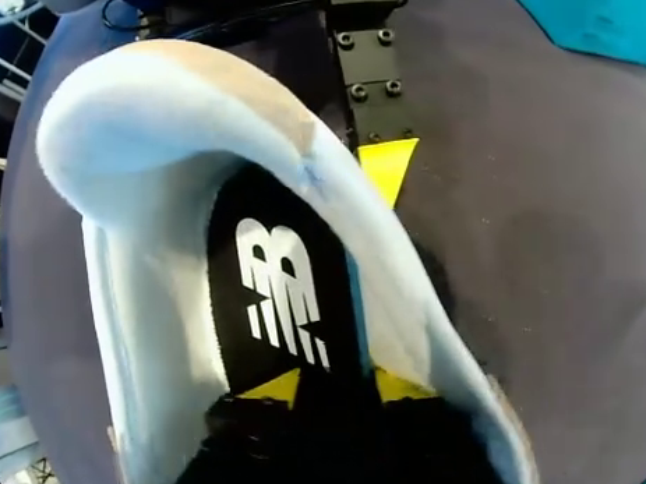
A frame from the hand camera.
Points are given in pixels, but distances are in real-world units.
Prompt: Calculate the distance from the spot at pixel (320, 349) to the spot at pixel (369, 112). Reply in plain English.
Response: Around 0.087 meters, point to point.

Prompt: What is the distance between the camera and the spot at pixel (498, 108)? Reply in plain English.
Response: 0.132 meters or so.

Prompt: camera to the spot at pixel (482, 197) distance pls
Reply in plain English.
Response: Approximately 0.129 meters.

Prompt: Let me know the depth of the spot at pixel (473, 147). Reply in plain English.
Response: The depth is 0.132 meters.

Prompt: What's the as-the-crow-flies distance from the spot at pixel (449, 84) to the spot at pixel (507, 122)? Reply in plain English.
Response: That's roughly 0.038 meters.

